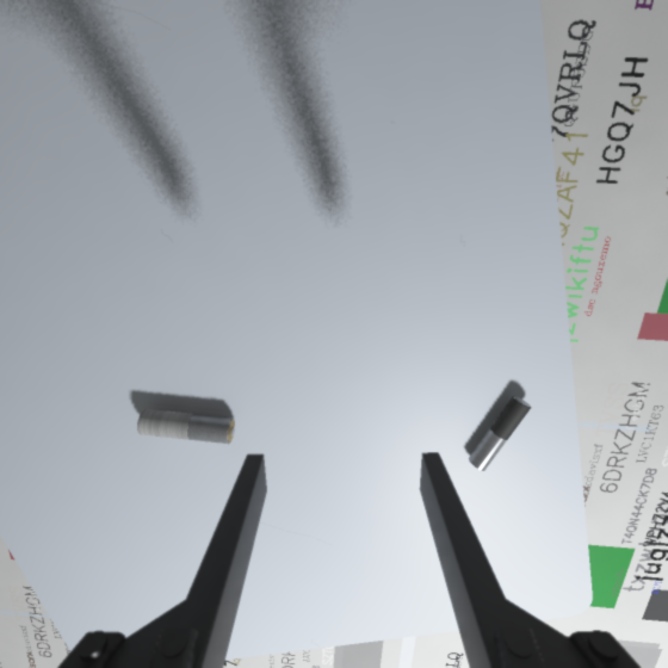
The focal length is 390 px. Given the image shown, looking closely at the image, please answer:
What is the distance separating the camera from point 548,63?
16.6 centimetres

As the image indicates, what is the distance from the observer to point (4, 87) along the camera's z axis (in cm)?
17.9

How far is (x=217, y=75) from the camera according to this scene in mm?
173

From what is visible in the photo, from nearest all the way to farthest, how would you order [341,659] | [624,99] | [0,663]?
1. [624,99]
2. [341,659]
3. [0,663]

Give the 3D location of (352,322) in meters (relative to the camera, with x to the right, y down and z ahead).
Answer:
(0.010, -0.006, 0.203)

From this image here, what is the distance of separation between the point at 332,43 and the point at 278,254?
9.3cm

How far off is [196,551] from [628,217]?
0.308m

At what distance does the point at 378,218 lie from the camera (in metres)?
0.187

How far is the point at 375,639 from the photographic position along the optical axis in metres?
0.268

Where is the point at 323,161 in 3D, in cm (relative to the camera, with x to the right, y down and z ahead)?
(-0.5, -8.0, 18.1)

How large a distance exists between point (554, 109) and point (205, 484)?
10.50 inches

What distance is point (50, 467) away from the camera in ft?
0.787

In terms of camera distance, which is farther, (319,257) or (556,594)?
(556,594)

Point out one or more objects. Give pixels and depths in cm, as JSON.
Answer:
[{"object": "battery", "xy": [499, 433], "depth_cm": 20.6}]

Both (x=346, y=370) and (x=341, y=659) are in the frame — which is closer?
(x=346, y=370)

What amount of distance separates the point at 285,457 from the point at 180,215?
5.66 inches

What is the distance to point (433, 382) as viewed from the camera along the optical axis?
0.689 ft

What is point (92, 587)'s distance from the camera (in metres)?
0.268
